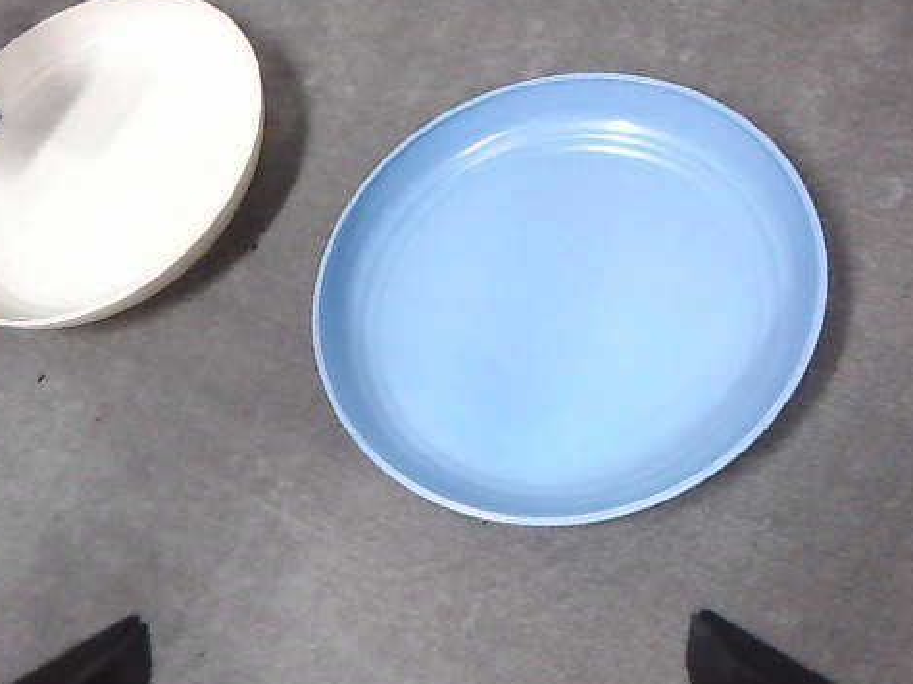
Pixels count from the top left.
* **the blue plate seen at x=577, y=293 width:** 19.9 cm
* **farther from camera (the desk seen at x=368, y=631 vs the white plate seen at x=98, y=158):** the white plate
